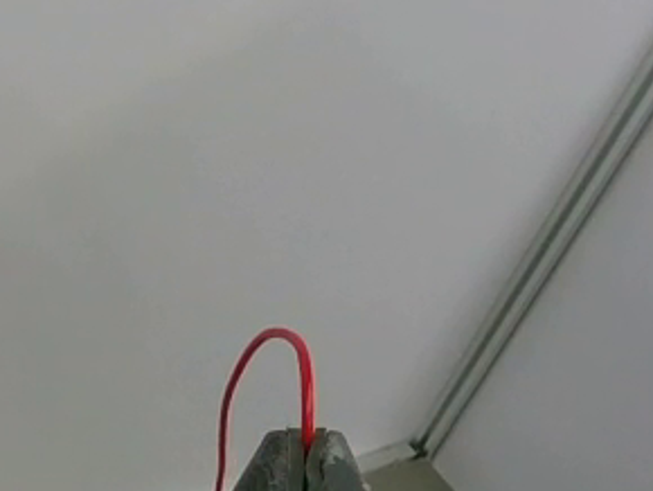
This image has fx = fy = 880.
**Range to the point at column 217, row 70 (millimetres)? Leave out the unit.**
548

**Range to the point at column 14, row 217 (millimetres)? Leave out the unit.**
515

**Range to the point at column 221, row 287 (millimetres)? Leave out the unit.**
672

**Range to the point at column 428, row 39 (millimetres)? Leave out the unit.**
651

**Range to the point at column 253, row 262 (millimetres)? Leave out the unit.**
677

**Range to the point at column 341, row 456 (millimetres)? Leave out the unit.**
126

